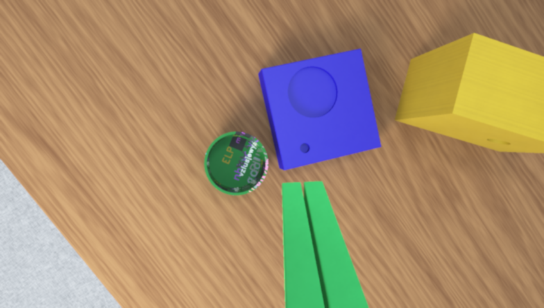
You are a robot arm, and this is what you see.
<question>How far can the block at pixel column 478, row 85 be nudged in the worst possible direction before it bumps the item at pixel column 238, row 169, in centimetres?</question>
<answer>12.4 cm</answer>
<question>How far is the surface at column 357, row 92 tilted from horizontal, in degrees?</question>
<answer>0°</answer>
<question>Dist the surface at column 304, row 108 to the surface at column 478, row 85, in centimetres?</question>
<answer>12.9 cm</answer>
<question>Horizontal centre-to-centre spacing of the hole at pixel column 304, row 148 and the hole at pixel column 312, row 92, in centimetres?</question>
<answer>4.6 cm</answer>
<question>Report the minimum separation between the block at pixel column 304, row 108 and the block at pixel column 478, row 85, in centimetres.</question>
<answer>2.8 cm</answer>
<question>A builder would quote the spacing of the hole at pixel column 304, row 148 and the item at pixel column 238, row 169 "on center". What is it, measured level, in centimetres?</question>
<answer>5.7 cm</answer>
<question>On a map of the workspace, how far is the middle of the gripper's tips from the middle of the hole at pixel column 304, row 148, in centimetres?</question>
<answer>5.2 cm</answer>
